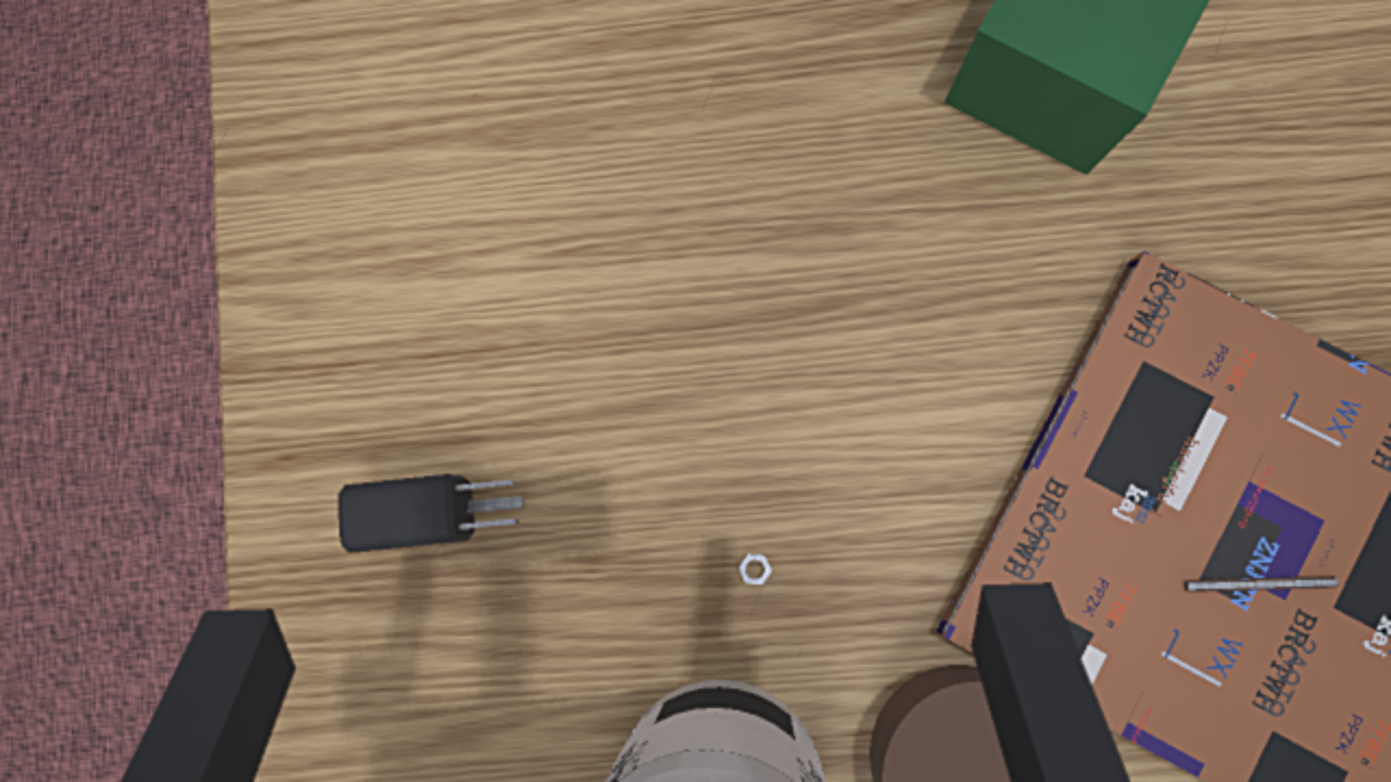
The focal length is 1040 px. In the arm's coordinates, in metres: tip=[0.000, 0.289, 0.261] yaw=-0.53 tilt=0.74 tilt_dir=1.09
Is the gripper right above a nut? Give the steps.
Nut: at (746, 576)
Going straight down, the gripper lands at: (708, 550)
Gap right in the picture ≈ 0.013 m
Gap up in the picture ≈ -0.010 m
Picture right, in the arm's axes = (cos(yaw), sin(yaw)) = (cos(-0.53), sin(-0.53)) = (0.863, -0.506)
Picture up, in the arm's axes = (-sin(yaw), cos(yaw)) = (0.506, 0.863)
Move = gap right × picture right + gap up × picture up = 0.013 × (0.863, -0.506) + (-0.010) × (0.506, 0.863) = (0.006, -0.015) m
Goal = tip + move = (0.000, 0.289) + (0.006, -0.015) = (0.006, 0.274) m
Length of the move = √(0.006² + (-0.015)²) = 0.016 m
Lined up (within 0.02 m)? 0.016 < 0.02, so yes
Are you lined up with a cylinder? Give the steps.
Cylinder: at (937, 730)
Going straight down, the gripper lands at: (708, 550)
Gap right in the picture ≈ 0.068 m
Gap up in the picture ≈ -0.055 m
Picture right, in the arm's axes = (cos(yaw), sin(yaw)) = (cos(-0.53), sin(-0.53)) = (0.863, -0.506)
Picture up, in the arm's axes = (-sin(yaw), cos(yaw)) = (0.506, 0.863)
Move = gap right × picture right + gap up × picture up = 0.068 × (0.863, -0.506) + (-0.055) × (0.506, 0.863) = (0.031, -0.082) m
Goal = tip + move = (0.000, 0.289) + (0.031, -0.082) = (0.031, 0.207) m
Length of the move = √(0.031² + (-0.082)²) = 0.088 m
Lined up (within 0.02 m)? 0.088 ≥ 0.02, so no
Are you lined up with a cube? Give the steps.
Cube: at (1072, 70)
Going straight down, the gripper lands at: (708, 550)
Gap right in the picture ≈ 0.115 m
Gap up in the picture ≈ 0.139 m
Picture right, in the arm's axes = (cos(yaw), sin(yaw)) = (cos(-0.53), sin(-0.53)) = (0.863, -0.506)
Picture up, in the arm's axes = (-sin(yaw), cos(yaw)) = (0.506, 0.863)
Move = gap right × picture right + gap up × picture up = 0.115 × (0.863, -0.506) + 0.139 × (0.506, 0.863) = (0.170, 0.062) m
Goal = tip + move = (0.000, 0.289) + (0.170, 0.062) = (0.170, 0.351) m
Length of the move = √(0.170² + 0.062²) = 0.181 m
Lined up (within 0.02 m)? 0.181 ≥ 0.02, so no
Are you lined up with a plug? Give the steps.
Plug: at (416, 511)
Going straight down, the gripper lands at: (708, 550)
Gap right in the picture ≈ -0.092 m
Gap up in the picture ≈ 0.016 m
Picture right, in the arm's axes = (cos(yaw), sin(yaw)) = (cos(-0.53), sin(-0.53)) = (0.863, -0.506)
Picture up, in the arm's axes = (-sin(yaw), cos(yaw)) = (0.506, 0.863)
Move = gap right × picture right + gap up × picture up = -0.092 × (0.863, -0.506) + 0.016 × (0.506, 0.863) = (-0.071, 0.060) m
Goal = tip + move = (0.000, 0.289) + (-0.071, 0.060) = (-0.071, 0.349) m
Length of the move = √((-0.071)² + 0.060²) = 0.093 m
Lined up (within 0.02 m)? 0.093 ≥ 0.02, so no
